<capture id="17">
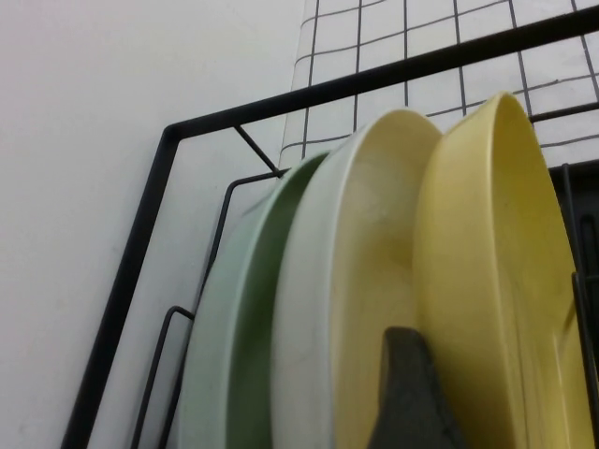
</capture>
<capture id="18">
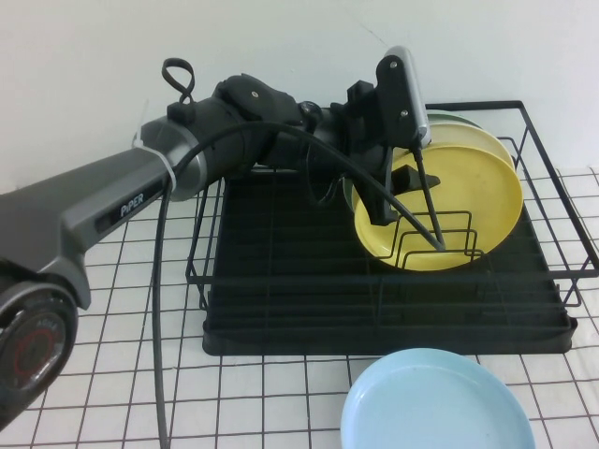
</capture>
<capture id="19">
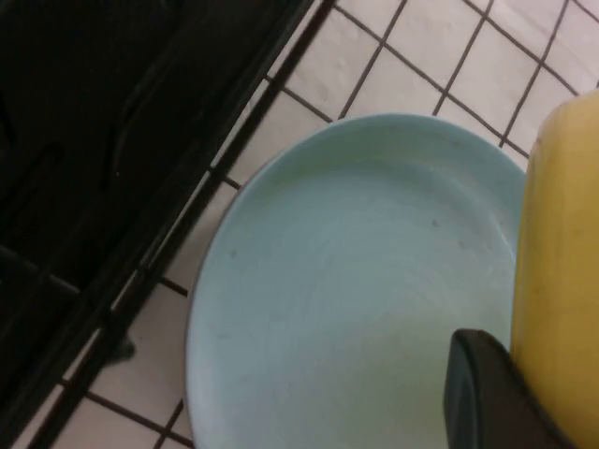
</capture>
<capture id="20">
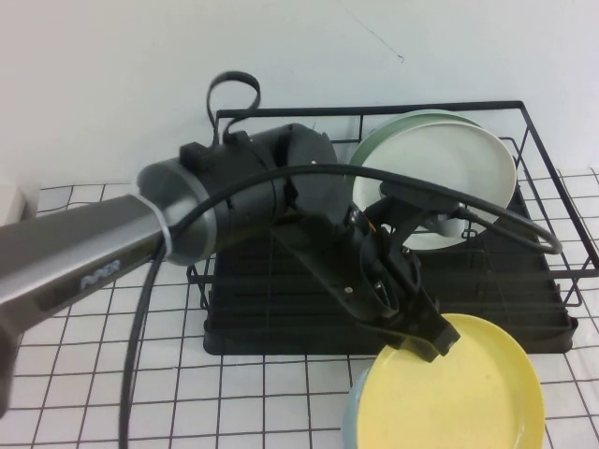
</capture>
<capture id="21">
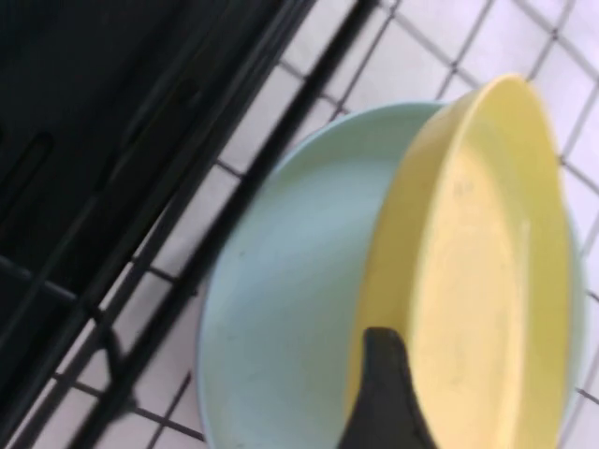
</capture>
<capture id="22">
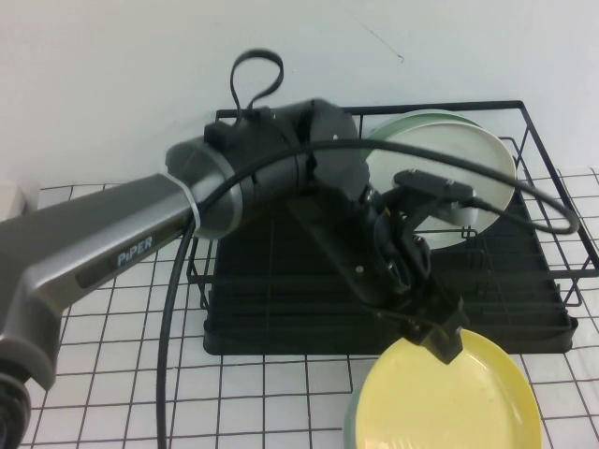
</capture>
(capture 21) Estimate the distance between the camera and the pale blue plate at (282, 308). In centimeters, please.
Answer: about 24.2cm
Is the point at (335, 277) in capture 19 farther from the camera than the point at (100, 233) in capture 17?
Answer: no
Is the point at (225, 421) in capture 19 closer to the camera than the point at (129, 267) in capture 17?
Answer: yes
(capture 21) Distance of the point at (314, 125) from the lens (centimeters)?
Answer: about 24.8cm
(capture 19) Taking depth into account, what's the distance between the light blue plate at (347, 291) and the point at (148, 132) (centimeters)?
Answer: about 10.5cm
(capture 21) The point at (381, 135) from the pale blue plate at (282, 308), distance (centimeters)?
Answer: about 8.6cm
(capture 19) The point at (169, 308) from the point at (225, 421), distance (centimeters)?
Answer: about 5.0cm
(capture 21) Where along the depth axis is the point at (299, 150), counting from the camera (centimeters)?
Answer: about 22.9cm
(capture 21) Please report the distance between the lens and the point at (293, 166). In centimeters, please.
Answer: about 23.1cm
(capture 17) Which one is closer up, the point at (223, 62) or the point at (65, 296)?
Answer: the point at (65, 296)
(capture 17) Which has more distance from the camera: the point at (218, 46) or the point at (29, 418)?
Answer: the point at (218, 46)
